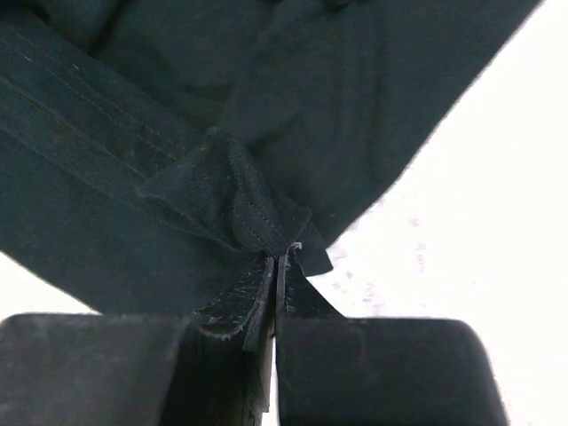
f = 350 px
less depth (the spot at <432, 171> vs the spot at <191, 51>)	The spot at <191, 51>.
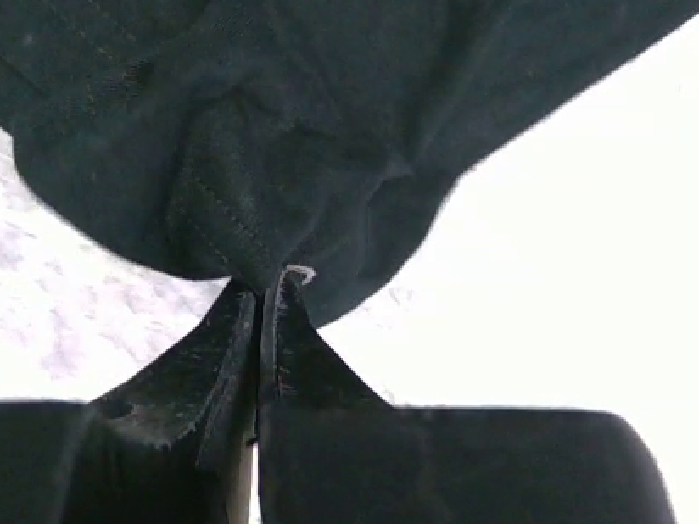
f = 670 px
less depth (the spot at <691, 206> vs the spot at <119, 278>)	The spot at <119, 278>.
